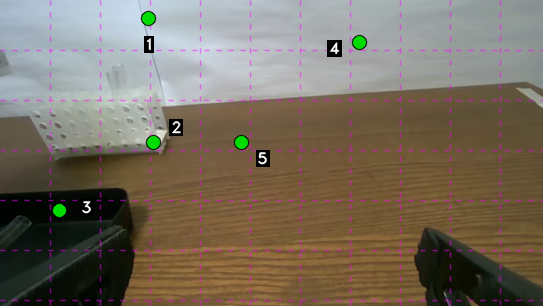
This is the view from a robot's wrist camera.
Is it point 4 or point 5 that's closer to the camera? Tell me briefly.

Point 4 and point 5 differ in depth, and the closer of them is point 5.

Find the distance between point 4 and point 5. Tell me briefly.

In the real scene, point 4 and point 5 are separated by 31.2 centimeters, point to point.

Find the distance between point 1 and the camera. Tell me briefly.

In camera coordinates, point 1 has a depth of 54.1 centimeters.

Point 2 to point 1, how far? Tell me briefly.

distance from point 2 to point 1 is roughly 24.4 centimeters

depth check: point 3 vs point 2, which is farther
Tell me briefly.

Of point 3 and point 2, the more distant from the viewpoint is point 2.

